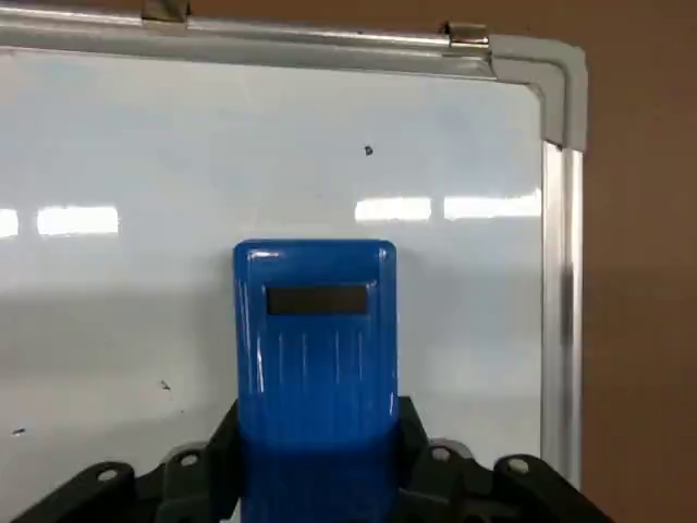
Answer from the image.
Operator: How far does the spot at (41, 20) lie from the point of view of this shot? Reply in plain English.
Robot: Approximately 15.7 centimeters.
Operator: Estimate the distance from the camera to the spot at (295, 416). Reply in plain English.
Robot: Estimated at 12.4 centimeters.
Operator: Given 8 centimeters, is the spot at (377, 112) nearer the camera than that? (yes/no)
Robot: No
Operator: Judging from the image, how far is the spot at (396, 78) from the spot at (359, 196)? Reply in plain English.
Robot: Straight line: 5.2 centimeters.
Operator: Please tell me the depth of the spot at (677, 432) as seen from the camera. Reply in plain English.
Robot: The depth is 20.0 centimeters.
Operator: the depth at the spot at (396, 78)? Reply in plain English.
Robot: Close to 17.6 centimeters.
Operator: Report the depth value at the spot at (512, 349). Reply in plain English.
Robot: It's 18.3 centimeters away.
